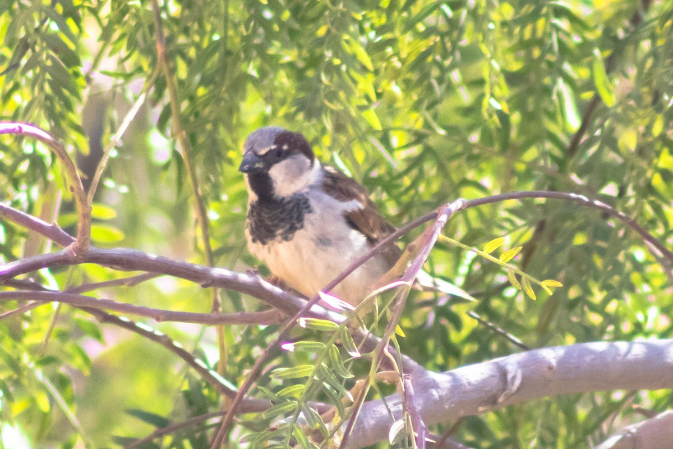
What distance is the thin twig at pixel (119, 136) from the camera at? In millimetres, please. It's roughly 514 mm from the lens.
